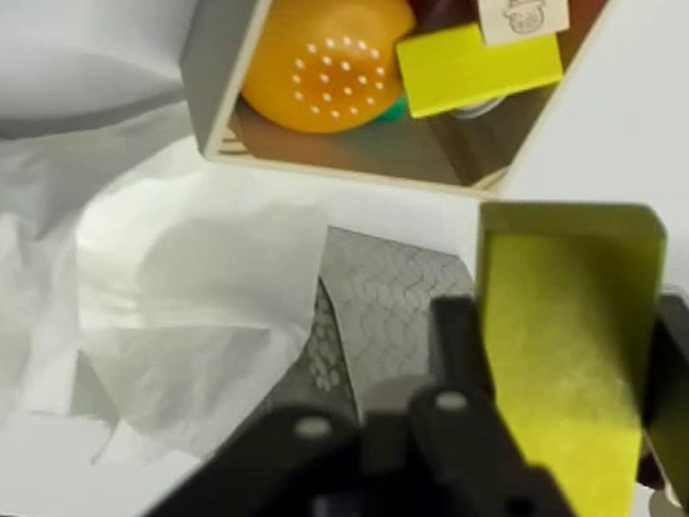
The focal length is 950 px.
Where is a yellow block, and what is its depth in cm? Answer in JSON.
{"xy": [462, 74], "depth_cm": 35.5}
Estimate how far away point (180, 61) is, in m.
0.390
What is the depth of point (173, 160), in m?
0.385
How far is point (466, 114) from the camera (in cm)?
41.3
